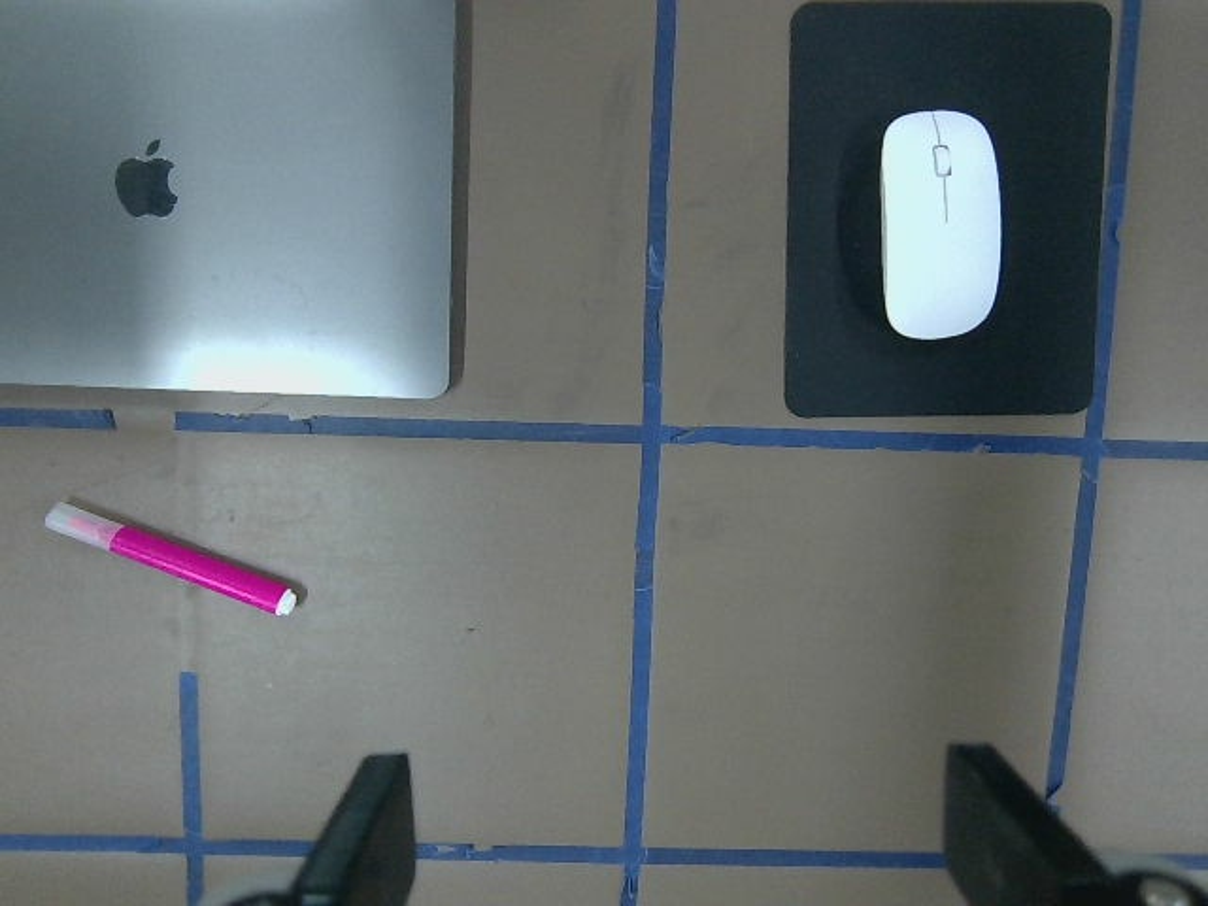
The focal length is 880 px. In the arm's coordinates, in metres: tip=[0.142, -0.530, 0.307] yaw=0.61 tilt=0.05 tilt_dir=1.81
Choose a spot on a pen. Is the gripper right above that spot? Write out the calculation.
Pen: pixel (199, 567)
Going straight down, the gripper lands at: (621, 525)
Gap right in the picture ≈ -0.222 m
Gap up in the picture ≈ -0.014 m
Picture right, in the arm's axes = (cos(yaw), sin(yaw)) = (cos(0.61), sin(0.61)) = (0.820, 0.573)
Picture up, in the arm's axes = (-sin(yaw), cos(yaw)) = (-0.573, 0.820)
Move = gap right · picture right + gap up · picture up = -0.222 · (0.820, 0.573) + (-0.014) · (-0.573, 0.820) = (-0.174, -0.139) m
New position = tip + move = (0.142, -0.530) + (-0.174, -0.139) = (-0.032, -0.669) m
Length of the move = √((-0.174)² + (-0.139)²) = 0.223 m
Lined up (within 0.02 m)? 0.223 ≥ 0.02, so no
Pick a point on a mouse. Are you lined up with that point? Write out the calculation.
Mouse: pixel (940, 206)
Going straight down, the gripper lands at: (621, 525)
Gap right in the picture ≈ 0.160 m
Gap up in the picture ≈ 0.158 m
Picture right, in the arm's axes = (cos(yaw), sin(yaw)) = (cos(0.61), sin(0.61)) = (0.820, 0.573)
Picture up, in the arm's axes = (-sin(yaw), cos(yaw)) = (-0.573, 0.820)
Move = gap right · picture right + gap up · picture up = 0.160 · (0.820, 0.573) + 0.158 · (-0.573, 0.820) = (0.041, 0.221) m
New position = tip + move = (0.142, -0.530) + (0.041, 0.221) = (0.183, -0.309) m
Length of the move = √(0.041² + 0.221²) = 0.225 m
Lined up (within 0.02 m)? 0.225 ≥ 0.02, so no
